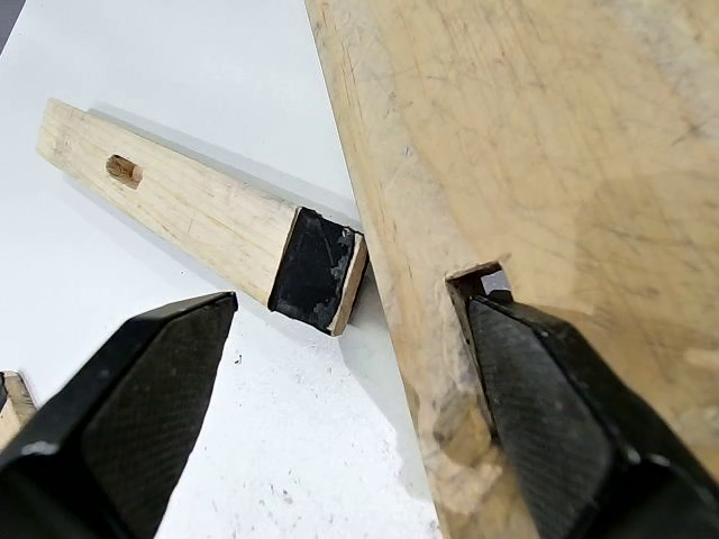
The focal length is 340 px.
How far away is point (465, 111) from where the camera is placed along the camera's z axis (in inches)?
4.26

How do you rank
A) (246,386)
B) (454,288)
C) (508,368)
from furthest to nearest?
1. (246,386)
2. (454,288)
3. (508,368)

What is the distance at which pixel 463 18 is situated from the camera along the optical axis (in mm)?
113

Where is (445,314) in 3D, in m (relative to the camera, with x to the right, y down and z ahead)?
(0.024, 0.008, 0.098)

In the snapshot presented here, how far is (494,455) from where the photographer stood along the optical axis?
8.6 centimetres

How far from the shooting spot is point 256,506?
13.2cm

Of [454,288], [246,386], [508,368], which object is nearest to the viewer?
[508,368]

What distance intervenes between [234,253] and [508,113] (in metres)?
0.11

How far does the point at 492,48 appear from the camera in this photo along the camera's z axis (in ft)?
0.35

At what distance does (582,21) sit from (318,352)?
0.14 meters

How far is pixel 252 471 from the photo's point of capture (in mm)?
136

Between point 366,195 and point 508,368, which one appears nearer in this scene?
point 508,368

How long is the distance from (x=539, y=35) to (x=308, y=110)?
9.2 cm

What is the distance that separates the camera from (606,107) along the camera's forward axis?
0.09 m

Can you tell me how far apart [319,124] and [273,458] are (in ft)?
0.46

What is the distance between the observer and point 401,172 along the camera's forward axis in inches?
4.44

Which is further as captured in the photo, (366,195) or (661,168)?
(366,195)

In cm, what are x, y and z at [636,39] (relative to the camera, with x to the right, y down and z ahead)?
(7.6, -6.9, 9.3)

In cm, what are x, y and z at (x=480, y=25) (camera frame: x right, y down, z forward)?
(3.9, -8.6, 11.1)

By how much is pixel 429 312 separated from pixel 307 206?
7.4cm

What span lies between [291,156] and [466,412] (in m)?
0.12

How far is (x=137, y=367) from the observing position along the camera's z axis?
0.199ft

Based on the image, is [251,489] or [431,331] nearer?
[431,331]
